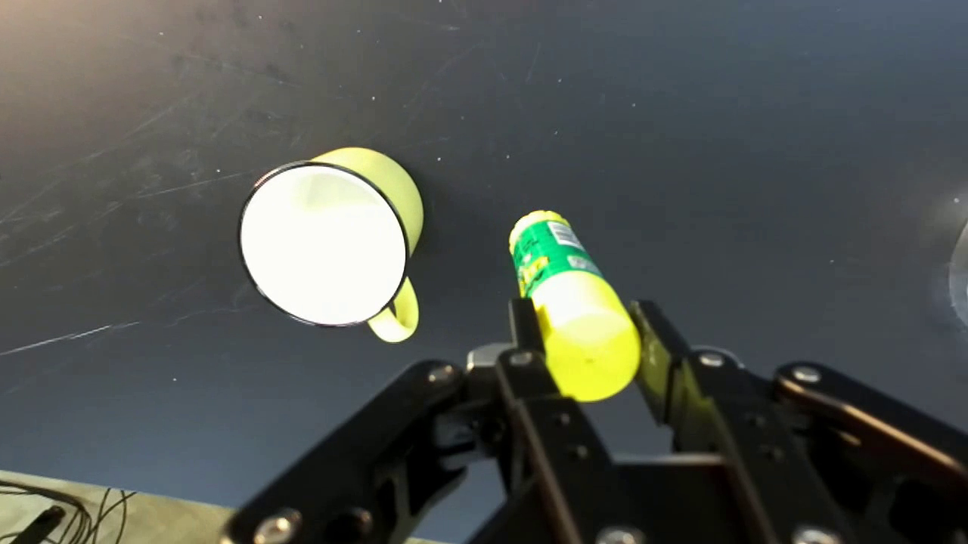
Query: Camera-to-mug range in centimeters? Round it.
Result: Approx. 30cm.
Query: Camera-to-handle range in centimeters? Round it.
Result: Approx. 40cm.
Query: Looking at the picture, what's the actual width of the mug in centimeters? Round it.
Result: Approx. 10cm.
Query: What's the 3D distance the mug at <330, 221> to the handle at <395, 326> in centimeters? Round it.
Result: Approx. 12cm.
